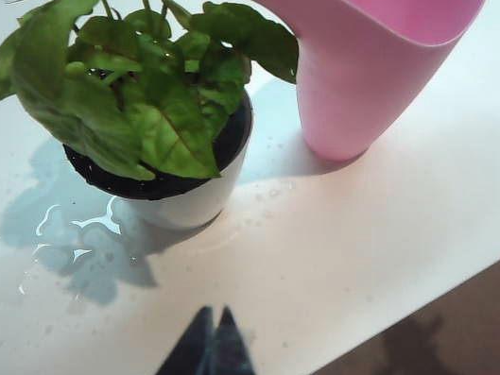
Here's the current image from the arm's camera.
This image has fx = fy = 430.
**Question:** Test item: indicate whether the watering can @ x=373, y=38 is located left or right of the gripper. Answer in a sentence.
**Answer:** In this image, the watering can @ x=373, y=38 sits on the gripper's right.

**Question:** Determine whether the gripper is lined up with the potted plant @ x=152, y=113 to a tolerance of 2.4 centimeters.
**Answer:** No

**Question:** Teleop check — nudging the hand 10 centimeters forward, would it still be short of the puddle @ x=71, y=236?
**Answer:** Yes

**Question:** From the jaws, how far left or right is the puddle @ x=71, y=236? A rough figure will do. Answer in a sentence.
**Answer:** The TCP must translate sideways to align with the puddle @ x=71, y=236, by 17 centimeters to the left.

